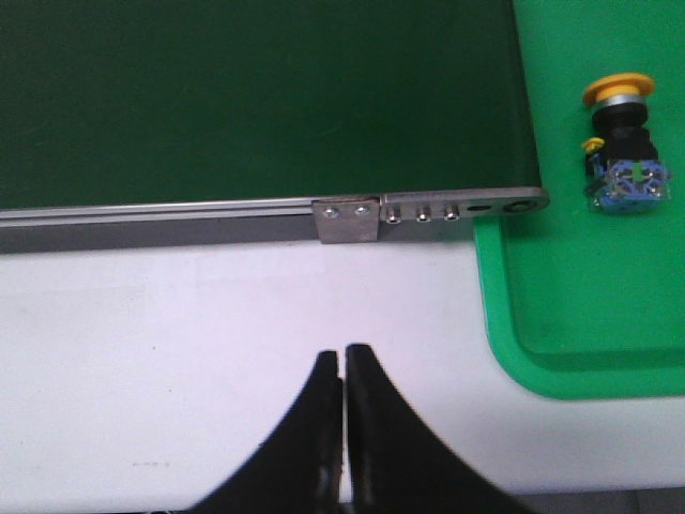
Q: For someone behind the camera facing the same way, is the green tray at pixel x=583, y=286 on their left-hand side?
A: No
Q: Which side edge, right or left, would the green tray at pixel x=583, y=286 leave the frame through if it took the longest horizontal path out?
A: Left
